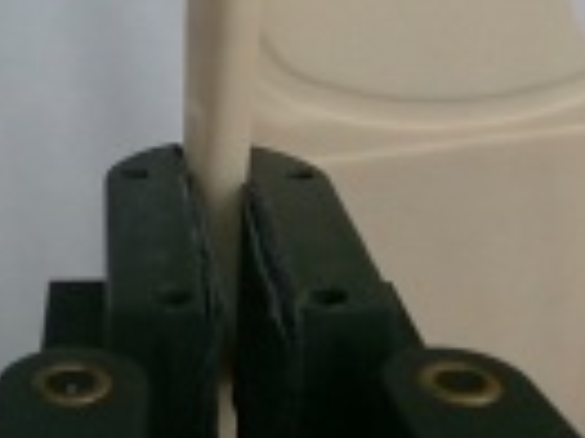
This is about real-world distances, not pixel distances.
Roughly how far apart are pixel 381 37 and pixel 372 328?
0.05 m

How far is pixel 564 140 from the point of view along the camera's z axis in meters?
0.13

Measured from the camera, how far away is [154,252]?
0.08 m

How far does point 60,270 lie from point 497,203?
0.328 ft

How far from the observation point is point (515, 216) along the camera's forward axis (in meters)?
0.13

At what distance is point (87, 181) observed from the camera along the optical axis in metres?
0.20

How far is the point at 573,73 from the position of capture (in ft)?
0.41

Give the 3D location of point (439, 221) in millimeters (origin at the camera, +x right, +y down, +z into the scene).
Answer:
(17, 0, 123)

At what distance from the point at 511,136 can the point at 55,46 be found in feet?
0.40

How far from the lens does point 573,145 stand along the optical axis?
0.414 ft

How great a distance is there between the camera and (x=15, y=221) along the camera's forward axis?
192 mm

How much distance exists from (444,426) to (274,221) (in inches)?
1.08

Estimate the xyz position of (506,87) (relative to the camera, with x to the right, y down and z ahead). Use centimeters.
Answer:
(2.5, -1.6, 12.3)

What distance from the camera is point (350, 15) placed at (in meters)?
0.12

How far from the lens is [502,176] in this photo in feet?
0.41

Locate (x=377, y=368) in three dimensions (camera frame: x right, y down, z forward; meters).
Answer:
(0.006, 0.011, 0.075)
